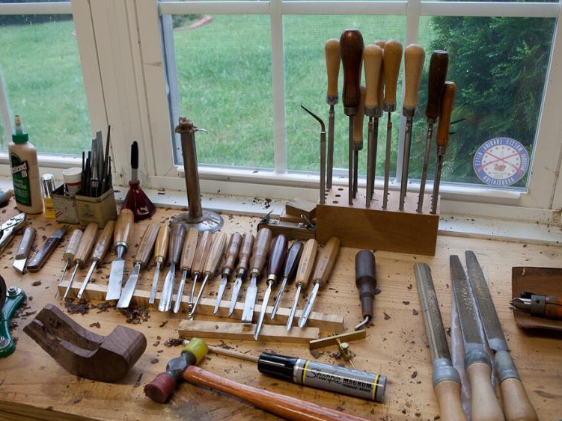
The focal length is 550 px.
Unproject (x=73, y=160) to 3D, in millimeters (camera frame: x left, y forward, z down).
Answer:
(584, 1537, -141)

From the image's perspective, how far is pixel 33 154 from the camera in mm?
1328

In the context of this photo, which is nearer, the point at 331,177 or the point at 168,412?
the point at 168,412

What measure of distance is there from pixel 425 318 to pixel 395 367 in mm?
123

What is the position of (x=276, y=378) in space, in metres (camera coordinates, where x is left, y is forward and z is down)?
(0.01, 0.83, 0.25)

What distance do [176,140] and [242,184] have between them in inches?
8.3

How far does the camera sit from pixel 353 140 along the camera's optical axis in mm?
1140

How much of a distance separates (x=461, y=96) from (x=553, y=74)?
0.18 metres

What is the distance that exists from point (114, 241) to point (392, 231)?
0.60 meters

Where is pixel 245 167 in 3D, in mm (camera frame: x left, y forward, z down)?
(93, 1450, -114)

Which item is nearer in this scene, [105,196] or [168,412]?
[168,412]

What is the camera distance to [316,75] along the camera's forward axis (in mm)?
1300

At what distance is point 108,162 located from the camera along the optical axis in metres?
1.27

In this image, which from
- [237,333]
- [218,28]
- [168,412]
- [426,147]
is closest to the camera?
[168,412]

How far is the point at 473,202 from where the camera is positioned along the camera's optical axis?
4.29 ft

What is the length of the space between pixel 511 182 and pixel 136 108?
0.93 m

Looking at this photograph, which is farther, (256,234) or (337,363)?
(256,234)

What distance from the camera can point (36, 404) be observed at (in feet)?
2.59

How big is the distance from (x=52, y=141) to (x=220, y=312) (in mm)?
874

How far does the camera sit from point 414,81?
1021 mm

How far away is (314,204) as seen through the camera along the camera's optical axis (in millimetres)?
1249

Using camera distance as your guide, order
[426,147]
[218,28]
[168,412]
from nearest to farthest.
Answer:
[168,412] < [426,147] < [218,28]

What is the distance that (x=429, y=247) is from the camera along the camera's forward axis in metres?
1.14
